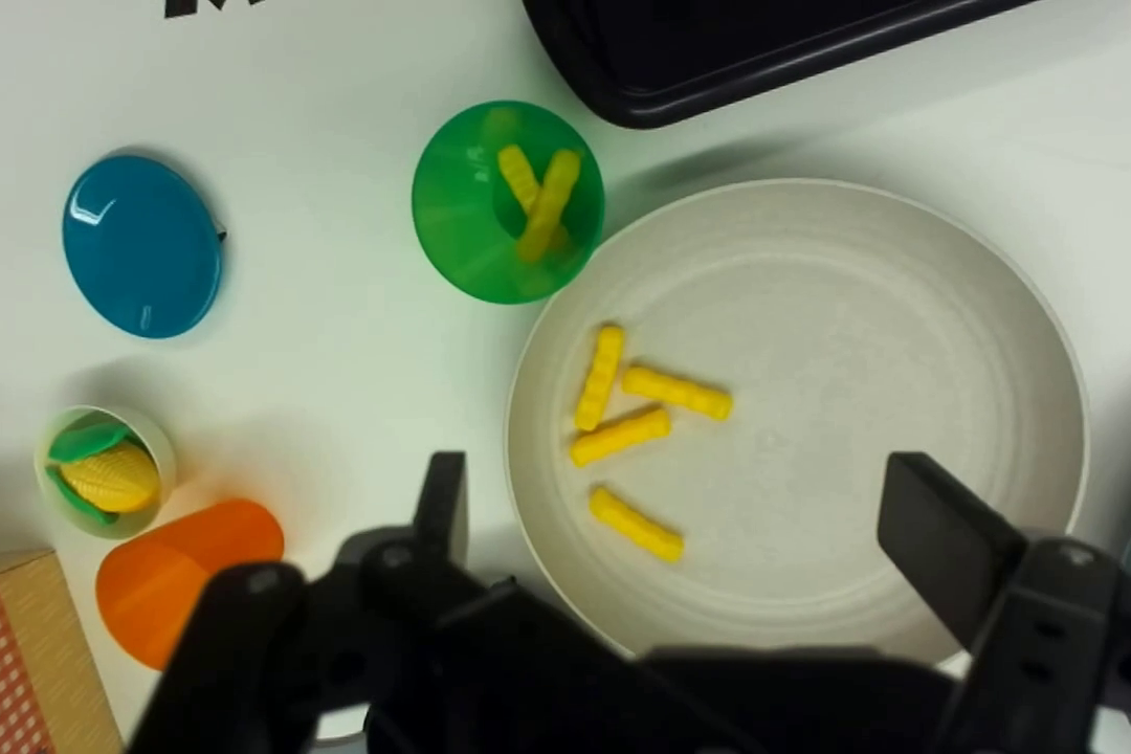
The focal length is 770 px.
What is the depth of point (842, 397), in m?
0.36
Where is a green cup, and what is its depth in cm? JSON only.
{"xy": [466, 245], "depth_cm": 34.3}
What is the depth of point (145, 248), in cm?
42.0
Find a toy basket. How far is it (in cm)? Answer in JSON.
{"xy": [25, 660], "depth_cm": 46.5}
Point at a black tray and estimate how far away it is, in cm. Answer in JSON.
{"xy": [769, 78], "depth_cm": 31.4}
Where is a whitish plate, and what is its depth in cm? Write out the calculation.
Location: (979, 314)
Edges: (506, 408), (1086, 428)
Size in pixels = √((1086 − 506)² + (428 − 408)²) = 580 px
Actual size ≈ 25.6 cm
Depth = focal length × actual size ÷ size in pixels = 770 × 25.6 ÷ 580 = 34.0 cm
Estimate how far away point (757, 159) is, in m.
0.35
